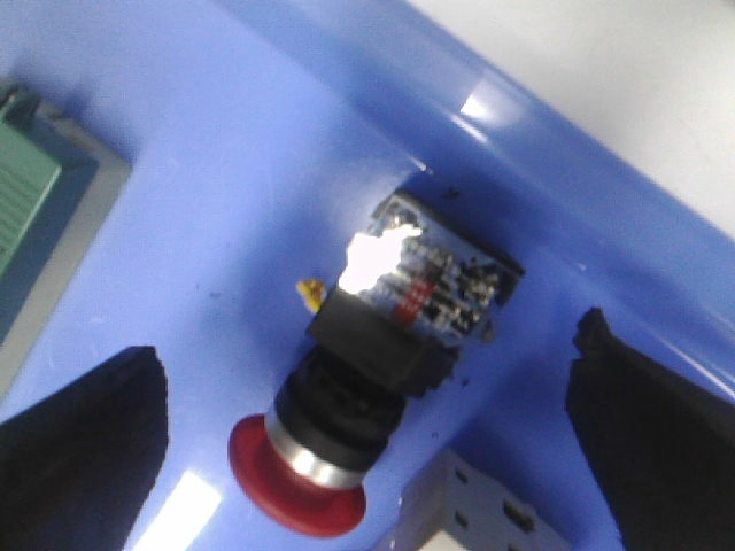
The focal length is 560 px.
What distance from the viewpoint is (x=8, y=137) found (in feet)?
0.460

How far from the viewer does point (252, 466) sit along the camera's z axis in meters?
0.133

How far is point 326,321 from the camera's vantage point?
131 mm

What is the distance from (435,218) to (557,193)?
0.091 feet

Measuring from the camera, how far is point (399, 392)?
129 millimetres

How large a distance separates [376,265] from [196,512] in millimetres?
111

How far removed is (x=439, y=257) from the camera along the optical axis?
124 mm

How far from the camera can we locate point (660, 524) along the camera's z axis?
8.1 centimetres

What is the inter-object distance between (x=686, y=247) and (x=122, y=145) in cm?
15.1

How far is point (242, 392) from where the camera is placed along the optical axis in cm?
17.4

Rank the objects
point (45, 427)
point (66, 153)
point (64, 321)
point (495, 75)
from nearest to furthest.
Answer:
point (45, 427) → point (495, 75) → point (66, 153) → point (64, 321)

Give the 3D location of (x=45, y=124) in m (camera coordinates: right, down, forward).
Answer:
(-0.082, -0.032, 0.144)

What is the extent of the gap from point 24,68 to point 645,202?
17.4 cm

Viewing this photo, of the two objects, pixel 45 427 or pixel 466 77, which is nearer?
pixel 45 427

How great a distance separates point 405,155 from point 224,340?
0.078 metres

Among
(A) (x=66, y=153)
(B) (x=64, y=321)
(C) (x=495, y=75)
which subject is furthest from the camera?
(B) (x=64, y=321)

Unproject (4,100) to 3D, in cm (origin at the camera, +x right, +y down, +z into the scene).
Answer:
(-9.0, -3.7, 14.0)

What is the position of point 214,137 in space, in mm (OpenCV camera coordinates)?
(-45, -33, 163)

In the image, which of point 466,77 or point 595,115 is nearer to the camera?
point 466,77

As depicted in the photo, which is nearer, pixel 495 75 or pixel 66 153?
pixel 495 75

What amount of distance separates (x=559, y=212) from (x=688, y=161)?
0.144 ft

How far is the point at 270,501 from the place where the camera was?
0.129m

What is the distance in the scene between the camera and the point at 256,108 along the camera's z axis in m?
0.160
